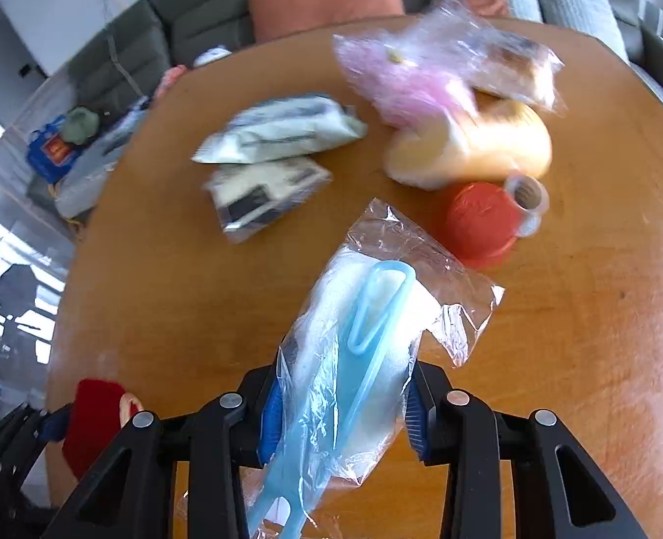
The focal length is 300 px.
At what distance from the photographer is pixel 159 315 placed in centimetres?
19.4

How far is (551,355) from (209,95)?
1.451 feet

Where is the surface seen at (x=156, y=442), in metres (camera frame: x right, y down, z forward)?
(-0.046, 0.045, 0.059)

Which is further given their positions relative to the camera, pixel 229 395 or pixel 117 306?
pixel 117 306

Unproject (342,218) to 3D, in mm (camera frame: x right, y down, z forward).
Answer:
(7, -32, 186)

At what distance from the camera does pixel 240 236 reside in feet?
0.63

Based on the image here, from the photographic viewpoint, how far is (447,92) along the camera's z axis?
16.3 cm

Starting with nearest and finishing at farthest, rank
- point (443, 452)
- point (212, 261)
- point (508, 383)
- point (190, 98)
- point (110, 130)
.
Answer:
point (443, 452)
point (508, 383)
point (212, 261)
point (190, 98)
point (110, 130)

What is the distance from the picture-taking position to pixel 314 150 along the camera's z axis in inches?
7.55

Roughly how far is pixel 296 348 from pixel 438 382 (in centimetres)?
4.8

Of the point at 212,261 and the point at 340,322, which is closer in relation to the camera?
the point at 340,322

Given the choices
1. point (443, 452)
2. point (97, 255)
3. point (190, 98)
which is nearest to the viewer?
point (443, 452)

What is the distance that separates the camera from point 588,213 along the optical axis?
143 millimetres

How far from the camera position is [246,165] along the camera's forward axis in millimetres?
198

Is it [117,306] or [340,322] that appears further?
[117,306]

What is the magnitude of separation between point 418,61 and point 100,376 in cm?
34.2

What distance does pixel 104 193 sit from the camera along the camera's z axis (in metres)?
0.31

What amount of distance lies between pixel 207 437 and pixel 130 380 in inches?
6.83

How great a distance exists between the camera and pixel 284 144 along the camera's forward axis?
0.19 m

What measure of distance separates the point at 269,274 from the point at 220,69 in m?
0.39

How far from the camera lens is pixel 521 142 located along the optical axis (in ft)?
0.42

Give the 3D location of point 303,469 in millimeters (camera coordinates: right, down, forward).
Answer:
(-9, 62, 79)

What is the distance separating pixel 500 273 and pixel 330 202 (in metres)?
0.11
